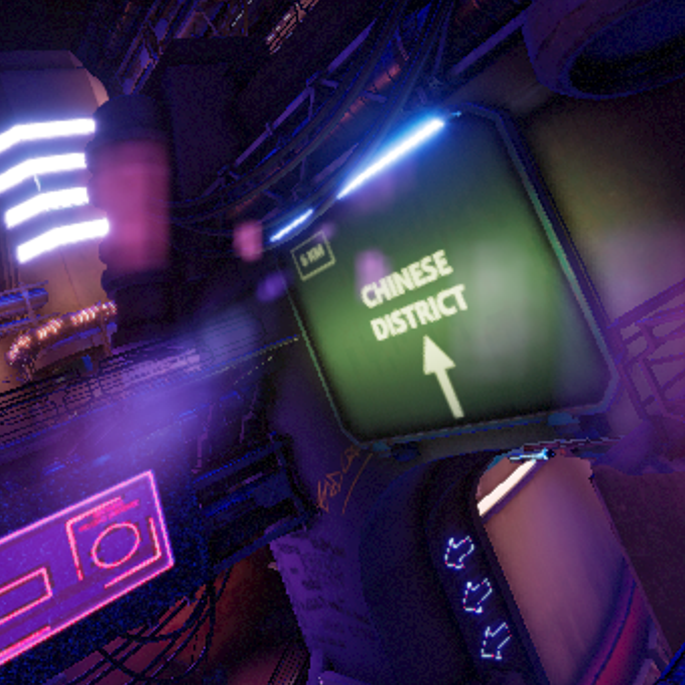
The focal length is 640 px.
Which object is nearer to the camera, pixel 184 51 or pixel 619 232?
pixel 619 232

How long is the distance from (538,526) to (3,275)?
1526 inches

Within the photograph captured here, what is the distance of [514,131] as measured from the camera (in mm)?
10668

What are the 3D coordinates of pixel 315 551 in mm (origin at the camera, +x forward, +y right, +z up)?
(21039, -923, -6307)

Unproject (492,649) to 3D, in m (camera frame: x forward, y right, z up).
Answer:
(21.90, 4.57, -9.35)

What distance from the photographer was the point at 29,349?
40716 mm

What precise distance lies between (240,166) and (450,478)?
35.5 ft

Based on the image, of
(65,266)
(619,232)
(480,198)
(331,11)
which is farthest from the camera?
(65,266)

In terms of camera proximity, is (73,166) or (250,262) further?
(73,166)

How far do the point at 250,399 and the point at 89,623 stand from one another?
6.87 metres

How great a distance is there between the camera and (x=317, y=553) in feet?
68.8

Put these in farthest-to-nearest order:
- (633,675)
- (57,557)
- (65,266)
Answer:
(65,266), (633,675), (57,557)

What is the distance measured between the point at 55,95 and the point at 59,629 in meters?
38.1

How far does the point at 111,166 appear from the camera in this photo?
19.8 metres

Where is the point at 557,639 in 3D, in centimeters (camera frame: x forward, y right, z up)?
(2473, 739, -1016)

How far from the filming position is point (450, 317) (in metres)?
12.9

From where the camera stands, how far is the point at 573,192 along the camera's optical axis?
35.7 ft

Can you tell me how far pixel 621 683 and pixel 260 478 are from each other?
15.6 meters

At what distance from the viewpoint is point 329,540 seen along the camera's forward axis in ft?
66.3

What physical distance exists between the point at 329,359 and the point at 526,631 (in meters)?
12.4

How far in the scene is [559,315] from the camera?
11.1 m

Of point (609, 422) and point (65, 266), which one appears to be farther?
point (65, 266)

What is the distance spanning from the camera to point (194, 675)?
34.5 metres
